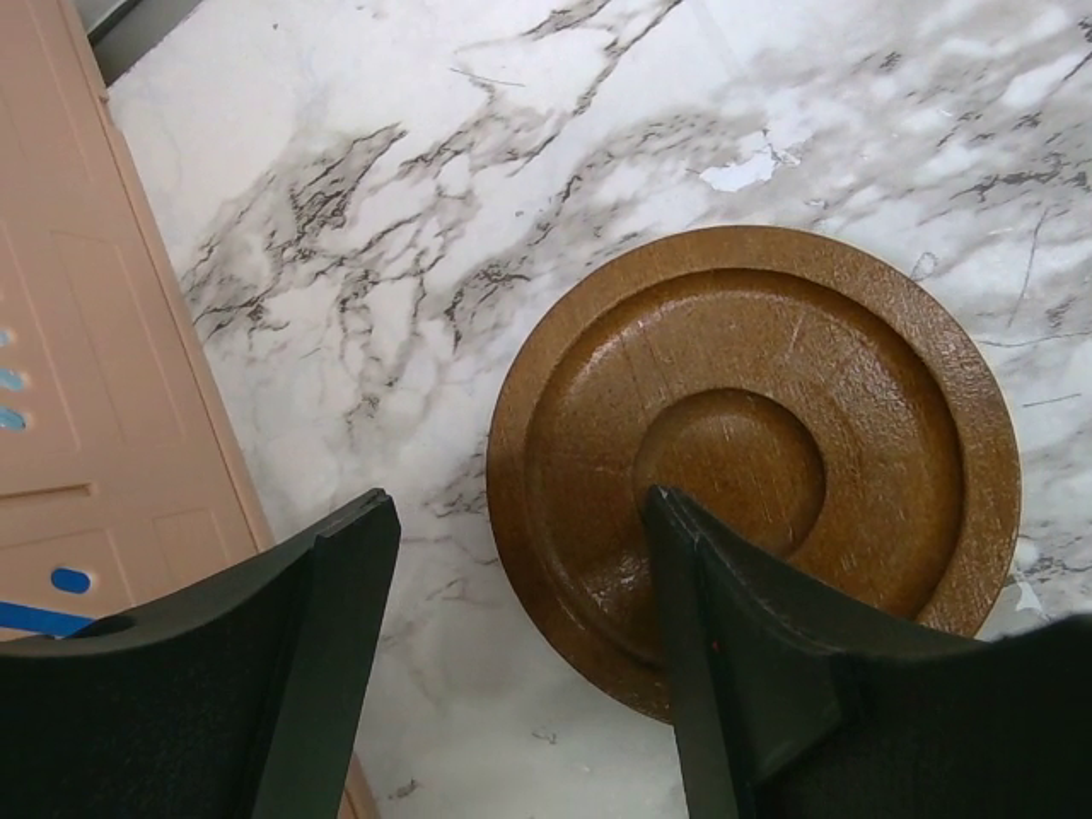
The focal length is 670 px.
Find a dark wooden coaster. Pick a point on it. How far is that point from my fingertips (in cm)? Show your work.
Where the fingertips would meet: pixel (519, 501), depth ~ 14.9 cm
Dark wooden coaster: pixel (763, 371), depth ~ 14.0 cm
Forward = object depth - fingertip depth = 14.0 - 14.9 = -0.9 cm
Right of the fingertips ~ 5.1 cm
Down from the fingertips ~ -2.8 cm
Distance = sqrt(forward**2 + right**2 + down**2) = sqrt((-0.9)**2 + 5.1**2 + (-2.8)**2) = 5.9 cm
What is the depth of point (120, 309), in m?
0.179
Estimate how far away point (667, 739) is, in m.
0.159
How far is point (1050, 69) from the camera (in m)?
0.130
